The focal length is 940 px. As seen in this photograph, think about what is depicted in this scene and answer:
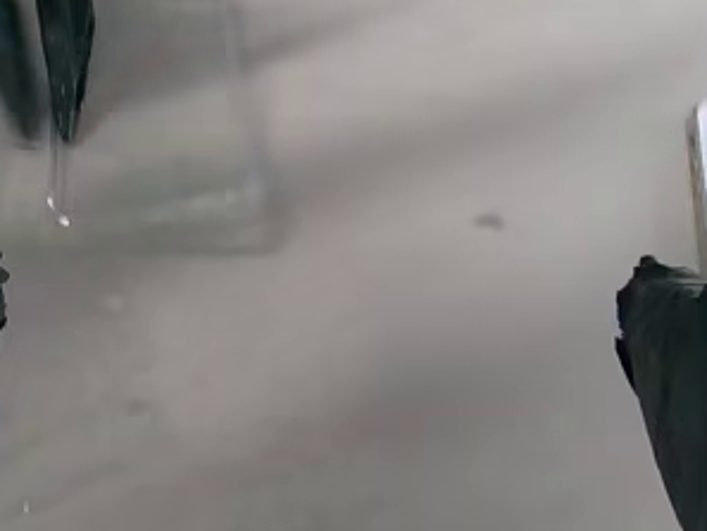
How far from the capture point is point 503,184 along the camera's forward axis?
0.29m

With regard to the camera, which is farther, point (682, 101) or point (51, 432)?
point (682, 101)

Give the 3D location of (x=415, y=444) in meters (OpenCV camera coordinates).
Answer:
(0.014, 0.042, 0.231)

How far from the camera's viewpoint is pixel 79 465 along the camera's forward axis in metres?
0.21

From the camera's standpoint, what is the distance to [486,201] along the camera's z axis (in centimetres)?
28.6

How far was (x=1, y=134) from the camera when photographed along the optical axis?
26.9cm

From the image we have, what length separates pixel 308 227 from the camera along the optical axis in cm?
27.2

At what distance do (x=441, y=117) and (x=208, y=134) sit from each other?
75 mm

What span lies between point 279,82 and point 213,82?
2.2cm

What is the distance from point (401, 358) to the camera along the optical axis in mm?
247

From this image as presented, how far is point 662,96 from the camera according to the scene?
1.070ft

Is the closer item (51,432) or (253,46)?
(51,432)

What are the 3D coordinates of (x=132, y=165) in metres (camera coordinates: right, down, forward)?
(-0.066, -0.030, 0.272)

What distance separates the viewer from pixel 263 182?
0.915 ft

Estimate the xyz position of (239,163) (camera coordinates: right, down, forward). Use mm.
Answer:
(-35, -31, 282)

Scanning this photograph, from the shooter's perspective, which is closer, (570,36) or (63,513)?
(63,513)

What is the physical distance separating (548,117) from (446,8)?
63mm

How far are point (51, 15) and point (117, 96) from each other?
0.105 feet

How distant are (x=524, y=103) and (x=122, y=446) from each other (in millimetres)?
174

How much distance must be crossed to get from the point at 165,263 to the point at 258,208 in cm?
3.4

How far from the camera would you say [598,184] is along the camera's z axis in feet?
0.97
